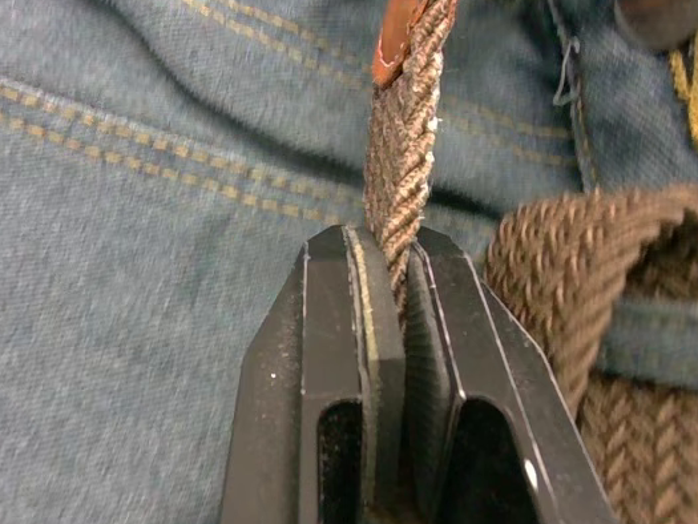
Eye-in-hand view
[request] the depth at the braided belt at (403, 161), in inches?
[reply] 3 in.
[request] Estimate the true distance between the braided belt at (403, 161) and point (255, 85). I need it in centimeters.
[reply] 6 cm.
